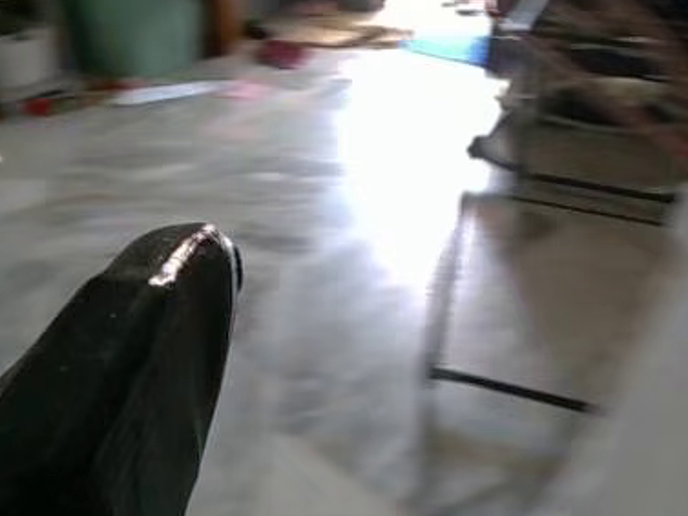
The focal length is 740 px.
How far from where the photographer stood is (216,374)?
95 millimetres

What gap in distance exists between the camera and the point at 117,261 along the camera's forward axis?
0.275ft

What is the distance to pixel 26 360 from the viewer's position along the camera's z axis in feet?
0.218

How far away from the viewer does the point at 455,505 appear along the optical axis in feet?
3.410

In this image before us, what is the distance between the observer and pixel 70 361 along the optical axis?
65 millimetres

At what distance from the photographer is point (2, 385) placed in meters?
0.064

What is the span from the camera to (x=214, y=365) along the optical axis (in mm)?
93

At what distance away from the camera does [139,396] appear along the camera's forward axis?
6.7 cm

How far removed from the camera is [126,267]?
3.18 inches
